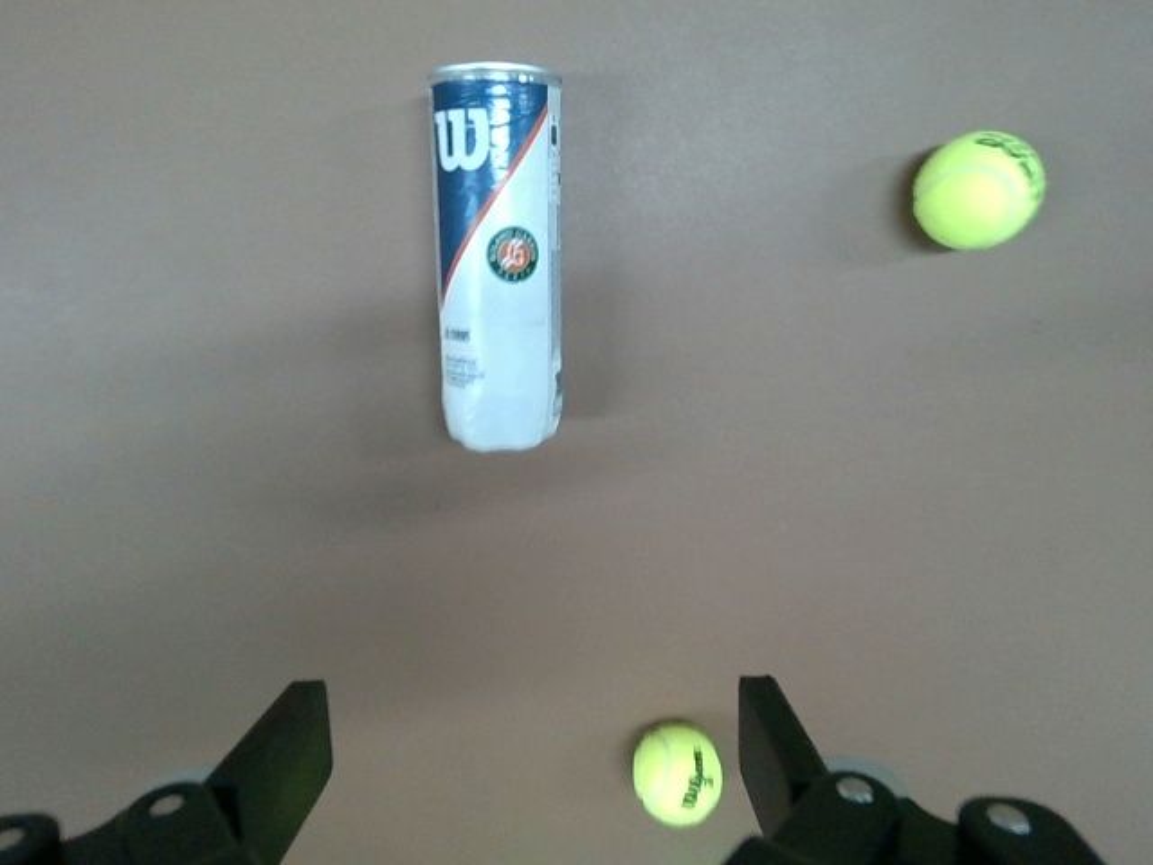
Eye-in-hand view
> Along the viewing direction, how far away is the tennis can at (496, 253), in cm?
roughly 38.1cm
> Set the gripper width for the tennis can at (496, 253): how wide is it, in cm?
roughly 6.8cm
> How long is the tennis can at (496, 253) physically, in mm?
roughly 209mm
